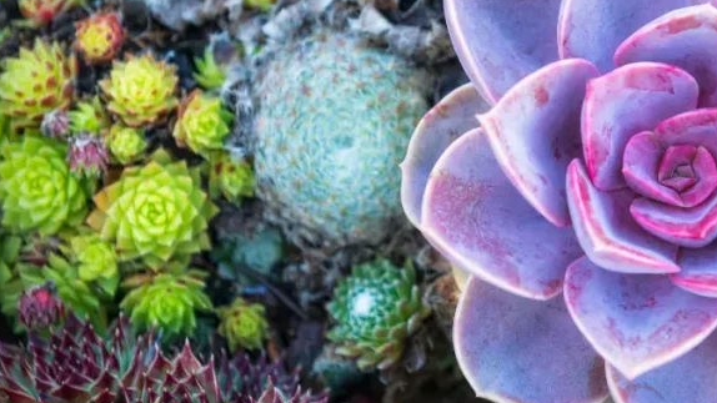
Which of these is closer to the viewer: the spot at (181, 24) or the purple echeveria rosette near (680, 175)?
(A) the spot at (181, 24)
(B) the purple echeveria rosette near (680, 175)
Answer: B
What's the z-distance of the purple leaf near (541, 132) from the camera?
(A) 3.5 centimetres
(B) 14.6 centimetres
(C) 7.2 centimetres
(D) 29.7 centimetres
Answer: D
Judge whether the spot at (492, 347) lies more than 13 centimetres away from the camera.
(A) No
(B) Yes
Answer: B
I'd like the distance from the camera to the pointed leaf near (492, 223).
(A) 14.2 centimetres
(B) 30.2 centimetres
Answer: B
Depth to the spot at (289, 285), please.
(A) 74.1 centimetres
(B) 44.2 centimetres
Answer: B
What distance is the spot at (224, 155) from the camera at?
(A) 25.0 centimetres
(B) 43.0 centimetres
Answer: B
